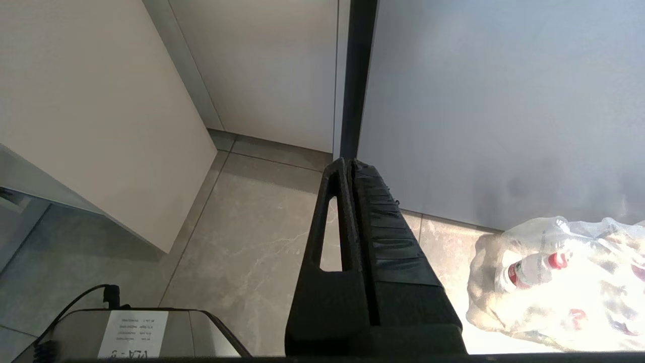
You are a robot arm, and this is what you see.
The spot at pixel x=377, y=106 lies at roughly 56 cm from the camera.
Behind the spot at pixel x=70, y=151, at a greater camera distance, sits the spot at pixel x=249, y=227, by 44 cm.
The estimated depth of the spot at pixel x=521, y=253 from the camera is 75 cm.
